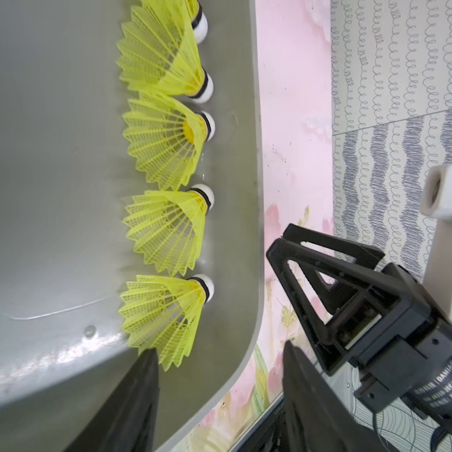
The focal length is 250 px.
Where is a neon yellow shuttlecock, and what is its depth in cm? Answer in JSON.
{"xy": [165, 302], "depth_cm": 21.8}
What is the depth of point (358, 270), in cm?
15.1
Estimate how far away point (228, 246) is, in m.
0.239
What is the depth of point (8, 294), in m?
0.147
